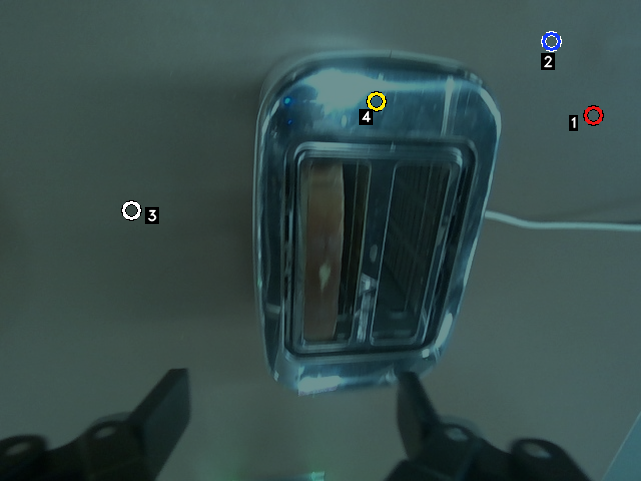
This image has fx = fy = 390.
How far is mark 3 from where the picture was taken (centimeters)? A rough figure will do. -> 41
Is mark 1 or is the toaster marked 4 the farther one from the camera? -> mark 1
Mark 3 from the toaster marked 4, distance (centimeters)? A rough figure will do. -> 30
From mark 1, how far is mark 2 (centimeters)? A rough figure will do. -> 10
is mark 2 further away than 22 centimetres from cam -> Yes.
